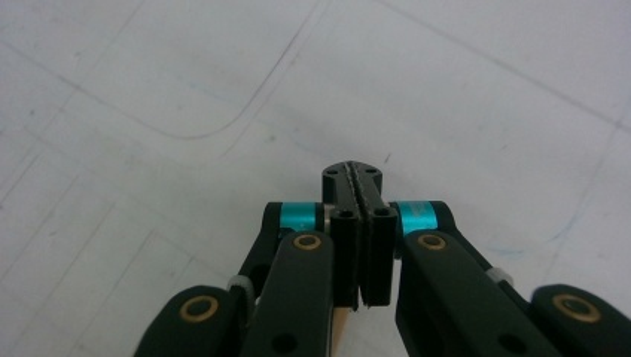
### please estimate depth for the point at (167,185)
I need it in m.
Roughly 0.129 metres.

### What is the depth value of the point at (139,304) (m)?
Roughly 0.122 metres.

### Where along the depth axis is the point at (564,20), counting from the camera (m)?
Roughly 0.139 metres.

